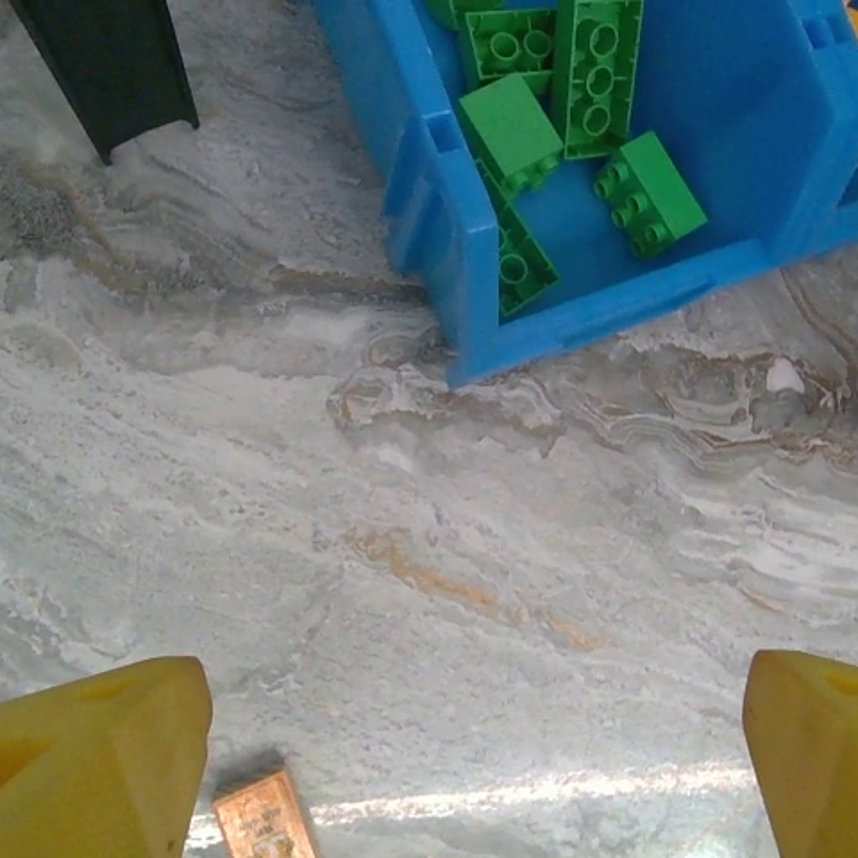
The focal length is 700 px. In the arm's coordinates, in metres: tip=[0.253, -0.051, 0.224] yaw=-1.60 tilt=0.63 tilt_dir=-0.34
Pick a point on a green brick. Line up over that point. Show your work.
Green brick: pixel (510, 133)
Spot straight below the gripper: (365, 584)
Error right in the picture ≈ 0.053 m
Error up in the picture ≈ 0.190 m
Picture right, in the arm's axes = (cos(yaw), sin(yaw)) = (cos(-1.60), sin(-1.60)) = (-0.029, -1.000)
Picture up, in the arm's axes = (-sin(yaw), cos(yaw)) = (1.000, -0.029)
Move = error right · picture right + error up · picture up = 0.053 · (-0.029, -1.000) + 0.190 · (1.000, -0.029) = (0.188, -0.059) m
Target = tip + move = (0.253, -0.051) + (0.188, -0.059) = (0.441, -0.110) m
Length of the move = √(0.188² + (-0.059)²) = 0.197 m
Already lined up (within 0.02 m)? 0.197 ≥ 0.02, so no
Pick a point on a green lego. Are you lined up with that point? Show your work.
Green lego: pixel (656, 210)
Spot straight below the gripper: (365, 584)
Error right in the picture ≈ 0.120 m
Error up in the picture ≈ 0.163 m
Picture right, in the arm's axes = (cos(yaw), sin(yaw)) = (cos(-1.60), sin(-1.60)) = (-0.029, -1.000)
Picture up, in the arm's axes = (-sin(yaw), cos(yaw)) = (1.000, -0.029)
Move = error right · picture right + error up · picture up = 0.120 · (-0.029, -1.000) + 0.163 · (1.000, -0.029) = (0.160, -0.125) m
Target = tip + move = (0.253, -0.051) + (0.160, -0.125) = (0.413, -0.176) m
Length of the move = √(0.160² + (-0.125)²) = 0.203 m
Lined up (within 0.02 m)? 0.203 ≥ 0.02, so no
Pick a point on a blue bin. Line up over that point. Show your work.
Blue bin: pixel (760, 93)
Spot straight below the gripper: (365, 584)
Error right in the picture ≈ 0.139 m
Error up in the picture ≈ 0.187 m
Picture right, in the arm's axes = (cos(yaw), sin(yaw)) = (cos(-1.60), sin(-1.60)) = (-0.029, -1.000)
Picture up, in the arm's axes = (-sin(yaw), cos(yaw)) = (1.000, -0.029)
Move = error right · picture right + error up · picture up = 0.139 · (-0.029, -1.000) + 0.187 · (1.000, -0.029) = (0.183, -0.144) m
Target = tip + move = (0.253, -0.051) + (0.183, -0.144) = (0.436, -0.195) m
Length of the move = √(0.183² + (-0.144)²) = 0.233 m
Already lined up (within 0.02 m)? 0.233 ≥ 0.02, so no
